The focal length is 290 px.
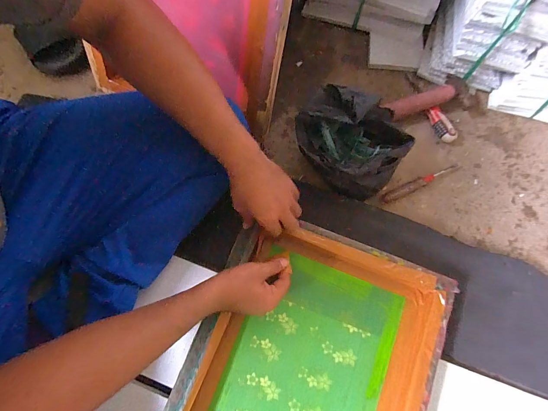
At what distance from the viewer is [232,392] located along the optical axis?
1.506 ft

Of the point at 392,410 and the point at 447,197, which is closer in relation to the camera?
the point at 392,410

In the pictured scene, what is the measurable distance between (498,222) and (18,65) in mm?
1040

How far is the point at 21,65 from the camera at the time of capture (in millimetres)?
636

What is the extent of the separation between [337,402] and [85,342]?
37.3cm

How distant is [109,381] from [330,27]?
0.76 m

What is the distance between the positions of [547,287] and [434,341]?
0.727 feet

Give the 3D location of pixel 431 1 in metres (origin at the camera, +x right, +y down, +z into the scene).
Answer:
(0.298, -0.386, 0.545)

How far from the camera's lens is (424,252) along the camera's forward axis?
514 mm

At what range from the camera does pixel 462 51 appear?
0.53 meters

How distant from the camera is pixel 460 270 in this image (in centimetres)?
49.8

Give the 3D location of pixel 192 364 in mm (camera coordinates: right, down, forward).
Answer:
(-126, 245, 445)

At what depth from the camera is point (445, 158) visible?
1.879ft

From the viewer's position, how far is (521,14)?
43.8 centimetres

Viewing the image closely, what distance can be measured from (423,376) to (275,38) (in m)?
0.55

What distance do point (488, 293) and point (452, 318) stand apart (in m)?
0.07

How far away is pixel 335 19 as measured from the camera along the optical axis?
65.0 cm

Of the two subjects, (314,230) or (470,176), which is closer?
(314,230)

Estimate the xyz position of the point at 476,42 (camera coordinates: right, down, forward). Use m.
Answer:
(0.357, -0.288, 0.509)

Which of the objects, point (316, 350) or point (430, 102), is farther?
point (430, 102)

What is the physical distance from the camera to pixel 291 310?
1.618ft
